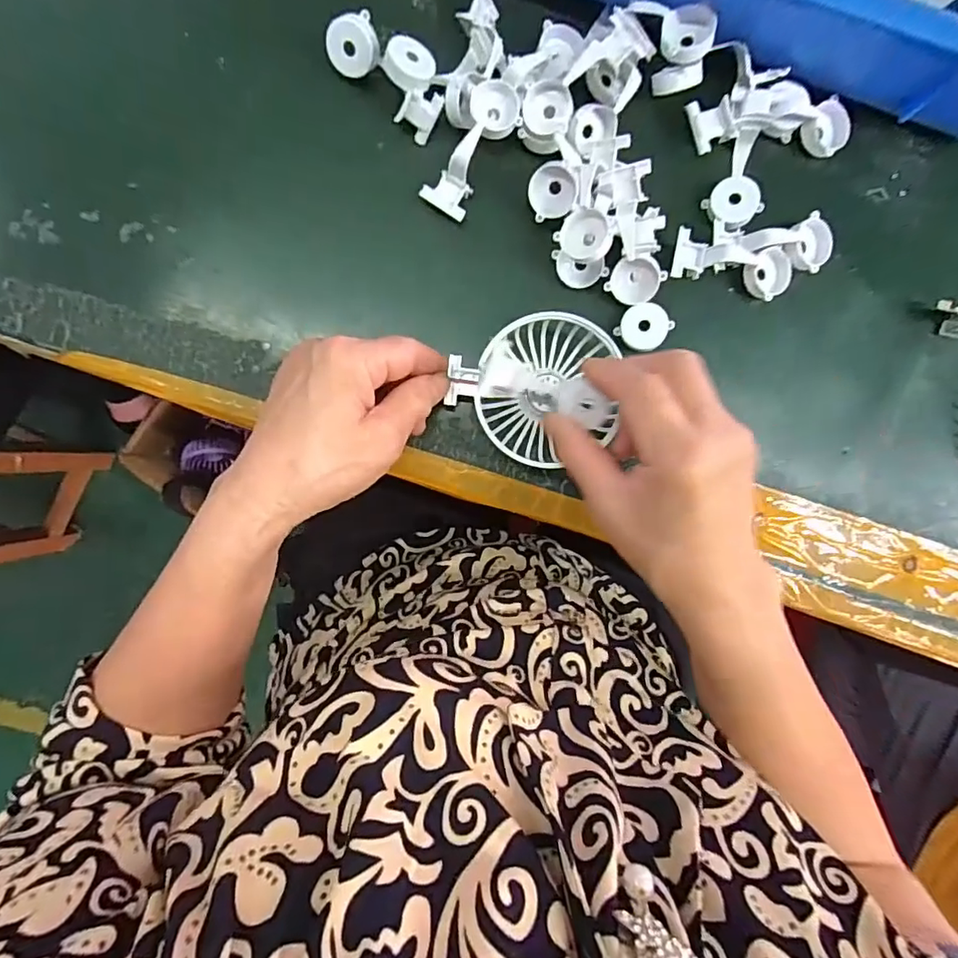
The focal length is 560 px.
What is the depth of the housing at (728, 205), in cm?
34.6
